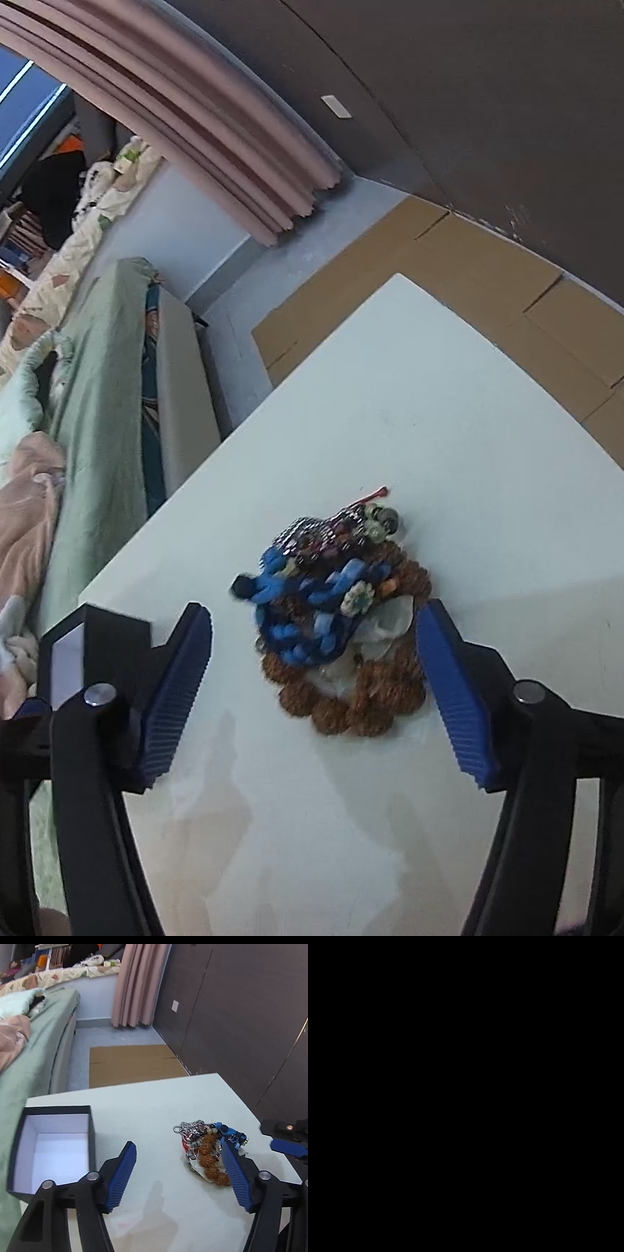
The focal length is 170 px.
1. Can you tell me whether the white table @ (151, 1117) or the point at (154, 1020) is closer to the camera?
the white table @ (151, 1117)
2. Guess how far the open box @ (53, 1147) is from the lens.
~0.205 m
3. camera to the point at (229, 1110) distance pls
~0.315 m
4. Estimate depth: the point at (130, 1048).
~1.337 m
5. depth of the point at (293, 1064)
~0.464 m
